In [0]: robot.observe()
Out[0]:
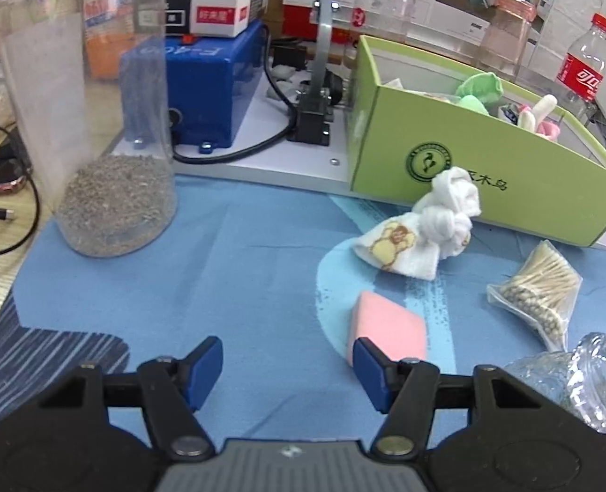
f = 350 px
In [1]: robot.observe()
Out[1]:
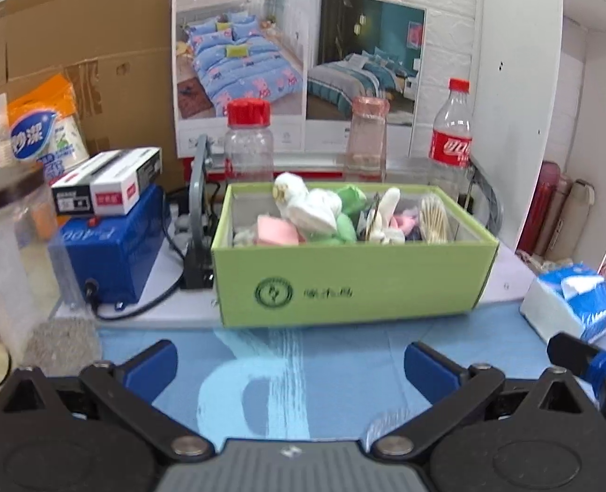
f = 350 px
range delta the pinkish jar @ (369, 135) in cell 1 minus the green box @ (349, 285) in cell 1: 0.133 metres
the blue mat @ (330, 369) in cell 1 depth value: 0.304 metres
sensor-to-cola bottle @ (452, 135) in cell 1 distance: 0.438 metres
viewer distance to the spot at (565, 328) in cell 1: 0.299 metres
